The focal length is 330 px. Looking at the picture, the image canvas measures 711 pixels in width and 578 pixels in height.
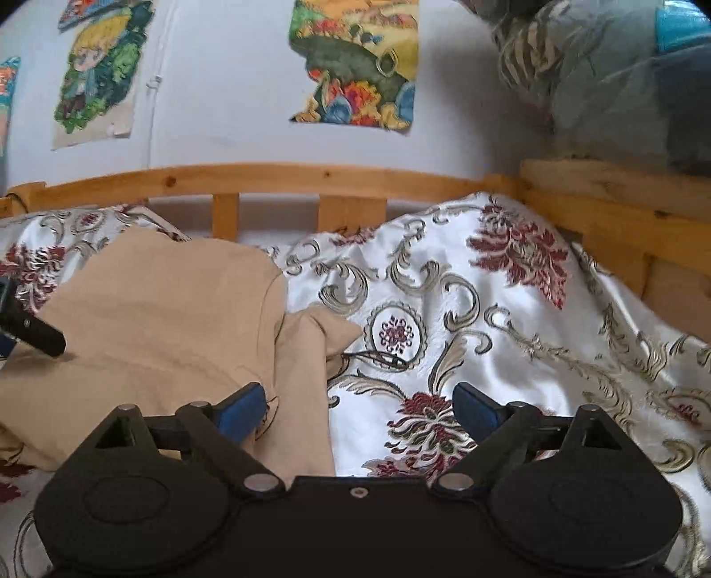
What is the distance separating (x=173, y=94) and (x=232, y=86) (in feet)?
0.417

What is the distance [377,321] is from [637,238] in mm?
337

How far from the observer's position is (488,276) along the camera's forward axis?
1.112 ft

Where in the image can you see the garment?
[160, 320]

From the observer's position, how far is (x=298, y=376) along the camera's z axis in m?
0.196

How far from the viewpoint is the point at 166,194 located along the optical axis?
493mm

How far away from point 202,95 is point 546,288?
66.7 centimetres

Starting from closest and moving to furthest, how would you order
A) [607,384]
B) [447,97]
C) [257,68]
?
[607,384], [257,68], [447,97]

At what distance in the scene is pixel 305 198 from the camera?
0.552 m

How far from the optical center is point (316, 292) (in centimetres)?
36.4

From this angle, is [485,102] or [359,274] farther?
[485,102]

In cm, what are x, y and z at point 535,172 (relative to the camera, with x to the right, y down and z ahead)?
(33.0, -25.4, 53.1)

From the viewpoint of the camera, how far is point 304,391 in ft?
0.613

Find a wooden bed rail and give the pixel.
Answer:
(311, 178)

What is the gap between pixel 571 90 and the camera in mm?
302

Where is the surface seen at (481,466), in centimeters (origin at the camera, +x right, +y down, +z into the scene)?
(2.5, 3.3, 6.1)

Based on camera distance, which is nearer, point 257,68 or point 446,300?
point 446,300

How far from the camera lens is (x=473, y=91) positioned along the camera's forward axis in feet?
1.811

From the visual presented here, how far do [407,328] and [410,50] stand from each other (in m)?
0.563
